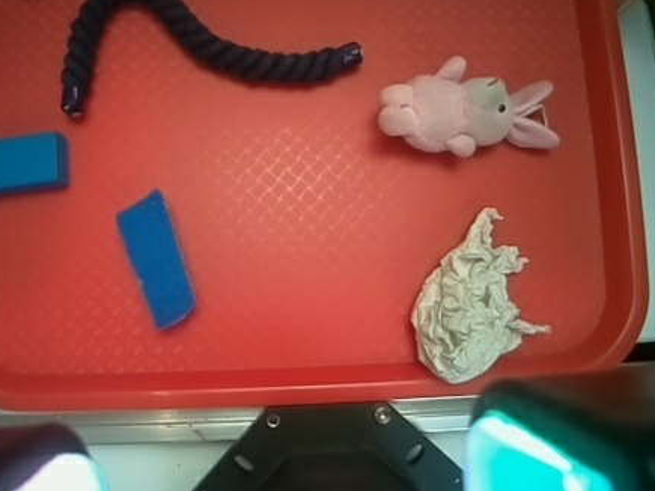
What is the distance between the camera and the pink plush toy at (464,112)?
27.2cm
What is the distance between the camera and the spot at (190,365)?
27.4cm
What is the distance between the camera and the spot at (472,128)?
27.4cm
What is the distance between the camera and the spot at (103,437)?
26.4cm
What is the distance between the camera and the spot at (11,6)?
28.5cm
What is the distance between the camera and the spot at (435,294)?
27.3cm
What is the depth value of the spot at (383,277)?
29.1cm
